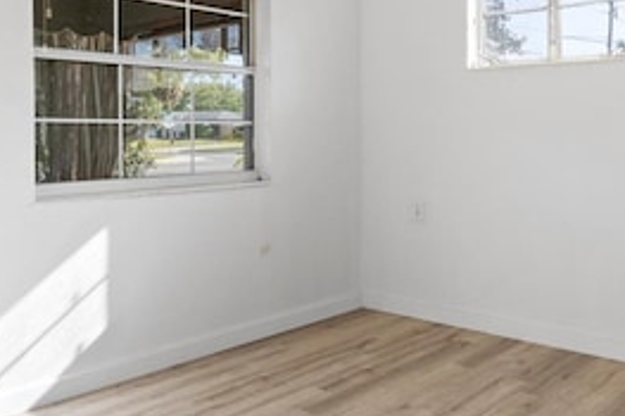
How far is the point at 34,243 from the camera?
321 centimetres

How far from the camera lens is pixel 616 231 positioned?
12.1 feet

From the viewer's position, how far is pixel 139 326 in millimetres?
3639

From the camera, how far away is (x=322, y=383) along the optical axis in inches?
136

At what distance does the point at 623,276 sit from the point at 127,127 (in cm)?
263

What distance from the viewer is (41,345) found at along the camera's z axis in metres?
3.26

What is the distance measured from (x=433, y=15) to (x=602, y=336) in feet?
6.83

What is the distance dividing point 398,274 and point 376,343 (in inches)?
28.1

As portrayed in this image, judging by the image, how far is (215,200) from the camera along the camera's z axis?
13.0 ft

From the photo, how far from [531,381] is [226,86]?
87.6 inches

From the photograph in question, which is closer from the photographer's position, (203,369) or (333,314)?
(203,369)

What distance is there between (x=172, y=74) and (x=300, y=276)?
1465 millimetres

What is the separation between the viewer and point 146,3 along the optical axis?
364cm

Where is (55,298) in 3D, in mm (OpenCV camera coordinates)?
(-1127, 390, 3301)

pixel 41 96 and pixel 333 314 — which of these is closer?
pixel 41 96

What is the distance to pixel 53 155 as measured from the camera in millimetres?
3357

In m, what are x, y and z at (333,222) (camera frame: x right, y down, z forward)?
(0.14, 0.08, 4.67)

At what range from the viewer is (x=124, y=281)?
3.56 m

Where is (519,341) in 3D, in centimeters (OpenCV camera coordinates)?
(116, 74, 407)

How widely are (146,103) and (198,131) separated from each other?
1.22ft

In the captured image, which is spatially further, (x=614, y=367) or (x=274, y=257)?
(x=274, y=257)
